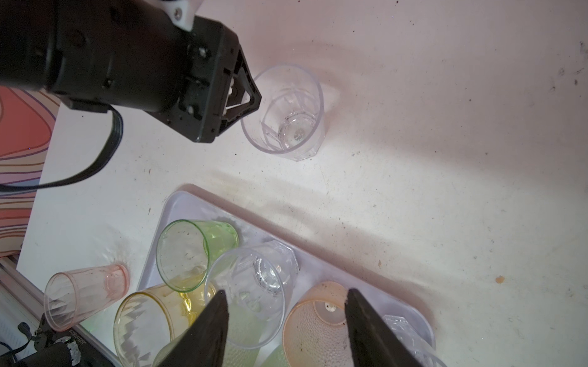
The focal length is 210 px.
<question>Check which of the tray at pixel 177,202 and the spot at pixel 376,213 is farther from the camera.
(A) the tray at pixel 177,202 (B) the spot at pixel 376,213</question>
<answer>A</answer>
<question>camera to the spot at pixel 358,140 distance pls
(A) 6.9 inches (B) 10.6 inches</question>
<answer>B</answer>
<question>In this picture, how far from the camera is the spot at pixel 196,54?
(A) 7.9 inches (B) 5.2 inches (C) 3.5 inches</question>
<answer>B</answer>
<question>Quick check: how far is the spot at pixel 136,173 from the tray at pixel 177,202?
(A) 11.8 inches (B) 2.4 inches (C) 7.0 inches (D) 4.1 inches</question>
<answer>D</answer>
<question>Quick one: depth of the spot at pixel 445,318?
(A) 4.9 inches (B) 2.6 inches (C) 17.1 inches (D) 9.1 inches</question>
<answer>D</answer>
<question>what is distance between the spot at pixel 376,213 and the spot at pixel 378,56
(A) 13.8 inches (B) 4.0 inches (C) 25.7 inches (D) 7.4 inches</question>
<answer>D</answer>
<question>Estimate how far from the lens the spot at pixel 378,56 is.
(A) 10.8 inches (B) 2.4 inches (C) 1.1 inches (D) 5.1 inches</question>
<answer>A</answer>
